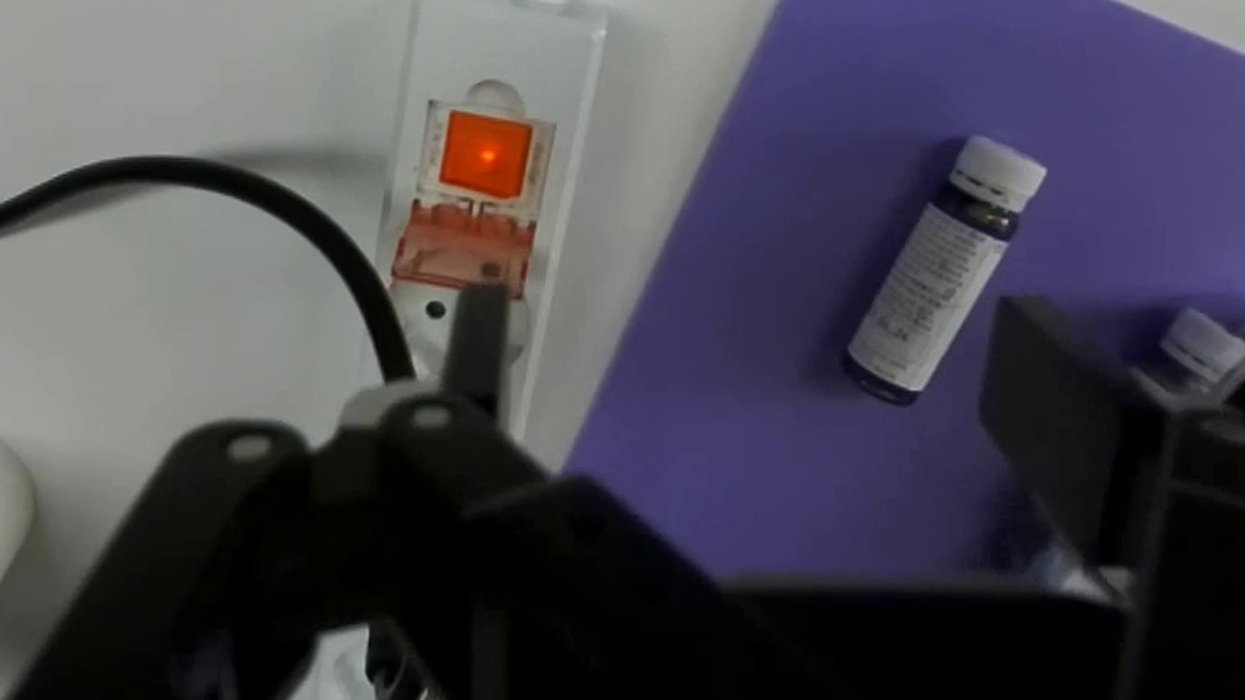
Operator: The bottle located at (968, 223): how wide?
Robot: It's about 0.024m across.
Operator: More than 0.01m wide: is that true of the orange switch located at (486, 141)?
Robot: Yes
